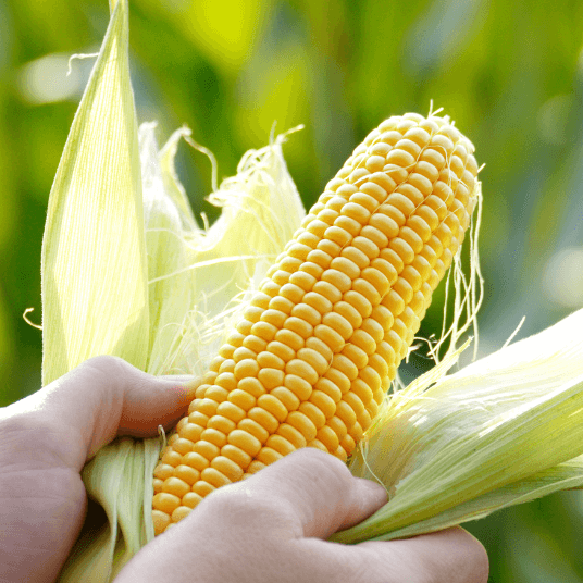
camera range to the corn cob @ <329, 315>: 12 inches
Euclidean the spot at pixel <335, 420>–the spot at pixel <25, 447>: 4 inches
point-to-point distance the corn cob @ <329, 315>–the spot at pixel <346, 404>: 1 inch
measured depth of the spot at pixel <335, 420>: 12 inches
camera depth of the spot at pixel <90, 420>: 12 inches
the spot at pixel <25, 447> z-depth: 11 inches
